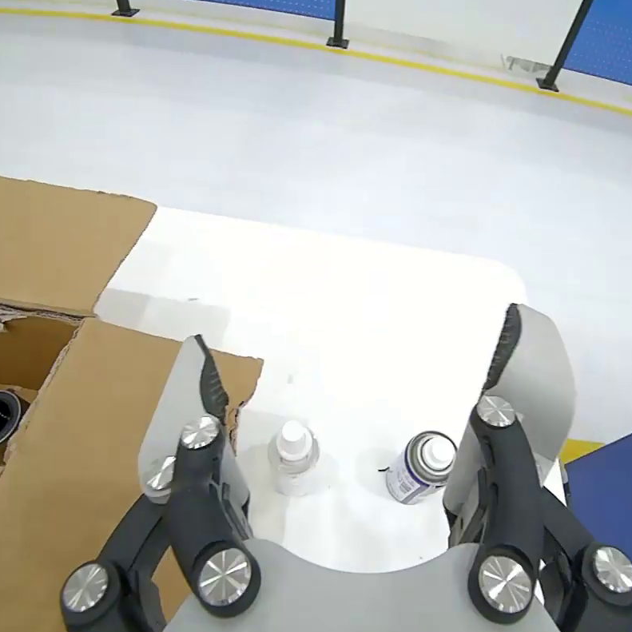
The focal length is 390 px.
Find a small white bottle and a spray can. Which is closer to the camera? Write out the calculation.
Small white bottle: pixel (292, 449), depth ≈ 35.9 cm
Spray can: pixel (423, 463), depth ≈ 29.6 cm
Depths: 29.6 < 35.9
Closer to the camera: spray can
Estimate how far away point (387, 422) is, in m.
0.41
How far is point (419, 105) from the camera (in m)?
2.13
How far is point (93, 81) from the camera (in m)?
1.90
